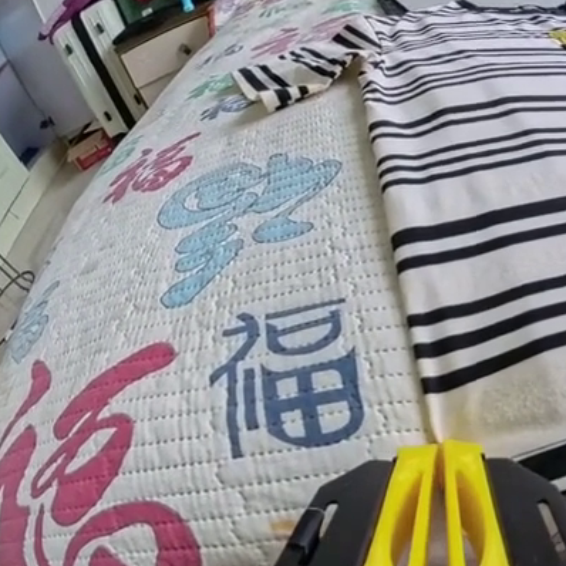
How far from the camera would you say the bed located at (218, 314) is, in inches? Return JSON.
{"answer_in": 12.7}
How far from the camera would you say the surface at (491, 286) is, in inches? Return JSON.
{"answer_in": 9.7}
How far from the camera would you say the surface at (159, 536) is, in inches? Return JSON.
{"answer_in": 8.9}
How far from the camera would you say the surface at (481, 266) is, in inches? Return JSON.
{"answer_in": 10.2}
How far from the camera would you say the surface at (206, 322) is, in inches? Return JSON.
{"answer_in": 12.6}
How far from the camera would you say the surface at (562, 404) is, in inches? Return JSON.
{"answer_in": 6.9}
